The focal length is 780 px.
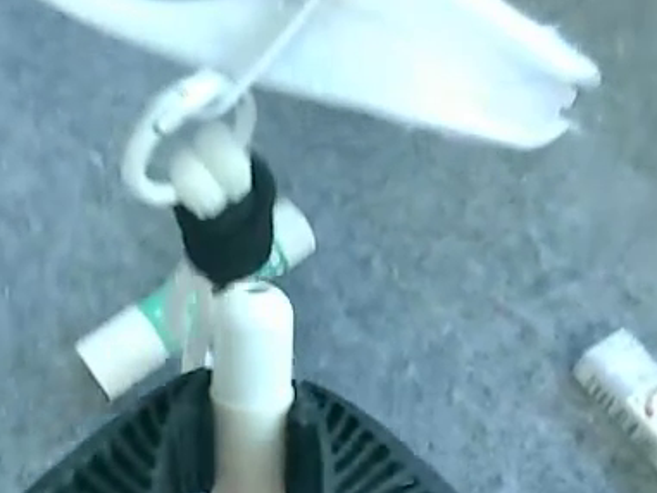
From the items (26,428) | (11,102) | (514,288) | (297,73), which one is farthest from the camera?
(11,102)

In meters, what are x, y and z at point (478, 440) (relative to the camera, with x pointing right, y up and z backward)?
(0.043, -0.056, -0.226)

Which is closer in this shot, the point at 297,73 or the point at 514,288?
the point at 297,73

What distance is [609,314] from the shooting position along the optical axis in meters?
0.249

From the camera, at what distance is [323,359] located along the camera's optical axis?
239mm

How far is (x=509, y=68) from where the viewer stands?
0.401 feet

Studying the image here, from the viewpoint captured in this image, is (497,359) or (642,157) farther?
(642,157)

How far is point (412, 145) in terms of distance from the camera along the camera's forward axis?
285mm

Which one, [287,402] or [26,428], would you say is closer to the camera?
[287,402]

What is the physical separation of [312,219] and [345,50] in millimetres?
142

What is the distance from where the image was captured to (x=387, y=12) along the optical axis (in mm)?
120

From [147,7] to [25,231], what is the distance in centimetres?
15.2

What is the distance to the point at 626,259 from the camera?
10.25 inches

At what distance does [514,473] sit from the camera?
22.1cm

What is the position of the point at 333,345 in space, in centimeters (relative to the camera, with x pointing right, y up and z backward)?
(0.2, -3.1, -24.1)

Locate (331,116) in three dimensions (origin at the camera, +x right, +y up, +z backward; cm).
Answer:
(0.1, 4.9, -29.2)

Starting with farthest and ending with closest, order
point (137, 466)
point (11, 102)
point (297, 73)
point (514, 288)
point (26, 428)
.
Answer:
point (11, 102) → point (514, 288) → point (26, 428) → point (297, 73) → point (137, 466)

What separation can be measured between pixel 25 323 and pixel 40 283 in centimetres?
1.5

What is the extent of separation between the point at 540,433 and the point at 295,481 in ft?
0.416

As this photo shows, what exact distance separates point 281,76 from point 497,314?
0.141m

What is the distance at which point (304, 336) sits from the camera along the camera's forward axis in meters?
0.243

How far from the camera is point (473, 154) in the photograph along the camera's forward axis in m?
0.283

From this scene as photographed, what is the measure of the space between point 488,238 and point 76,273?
138 mm
